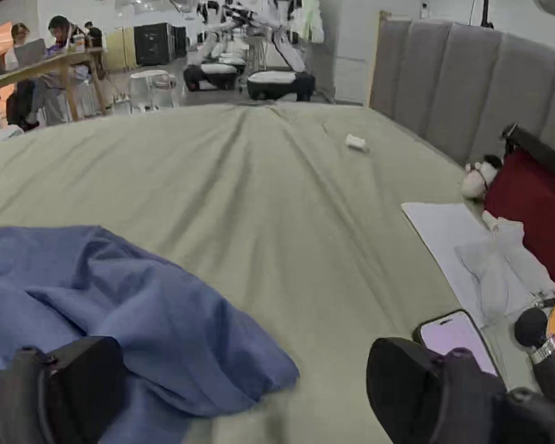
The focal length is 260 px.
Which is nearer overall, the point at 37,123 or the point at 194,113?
the point at 194,113

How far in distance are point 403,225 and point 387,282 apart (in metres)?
0.11

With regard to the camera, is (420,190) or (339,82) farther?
(339,82)

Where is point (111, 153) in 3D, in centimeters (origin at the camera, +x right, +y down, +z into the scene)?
(-34.3, -14.4, 45.5)

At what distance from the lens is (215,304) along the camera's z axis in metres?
0.17

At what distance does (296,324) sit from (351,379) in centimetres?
6.7

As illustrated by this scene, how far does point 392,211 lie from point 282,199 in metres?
0.16

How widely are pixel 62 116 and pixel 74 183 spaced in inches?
84.55

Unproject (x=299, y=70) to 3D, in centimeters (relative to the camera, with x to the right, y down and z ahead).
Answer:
(26.6, -158.7, 245.6)

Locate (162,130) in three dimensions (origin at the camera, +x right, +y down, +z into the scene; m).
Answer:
(-0.274, -0.222, 0.560)

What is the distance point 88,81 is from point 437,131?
2797 millimetres

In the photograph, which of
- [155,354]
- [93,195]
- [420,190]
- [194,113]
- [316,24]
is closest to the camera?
[155,354]

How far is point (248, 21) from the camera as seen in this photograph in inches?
84.90

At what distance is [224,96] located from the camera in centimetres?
284.6

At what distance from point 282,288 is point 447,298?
0.614ft

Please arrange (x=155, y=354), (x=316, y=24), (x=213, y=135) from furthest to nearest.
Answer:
(x=316, y=24)
(x=213, y=135)
(x=155, y=354)

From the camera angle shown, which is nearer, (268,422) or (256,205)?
(268,422)

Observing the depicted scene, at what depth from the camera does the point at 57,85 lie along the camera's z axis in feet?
4.82

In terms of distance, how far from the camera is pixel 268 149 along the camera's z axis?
49.4 cm

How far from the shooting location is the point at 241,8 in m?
1.86

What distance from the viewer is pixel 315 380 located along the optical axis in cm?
17.8

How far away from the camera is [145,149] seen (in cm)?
47.1

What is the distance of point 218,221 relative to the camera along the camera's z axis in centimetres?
31.3
